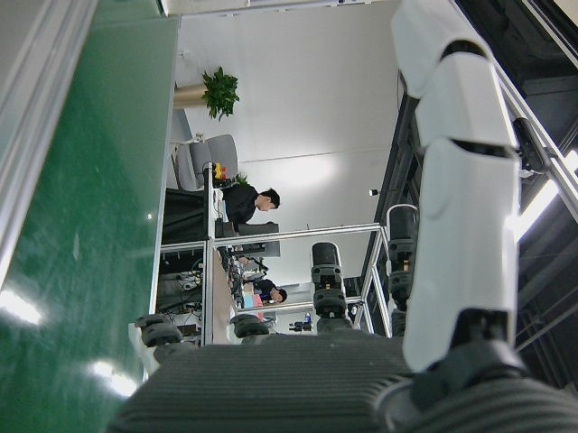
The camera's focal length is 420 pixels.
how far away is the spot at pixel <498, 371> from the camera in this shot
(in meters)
0.098 m from the camera.
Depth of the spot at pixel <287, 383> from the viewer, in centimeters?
Roughly 11.0 cm from the viewpoint.
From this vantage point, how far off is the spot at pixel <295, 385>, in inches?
That's 4.3 in.
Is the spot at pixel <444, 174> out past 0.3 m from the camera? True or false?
False
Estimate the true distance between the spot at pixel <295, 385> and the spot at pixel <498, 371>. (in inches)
I get 1.9 in.
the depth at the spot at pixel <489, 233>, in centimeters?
Approximately 11.0 cm.
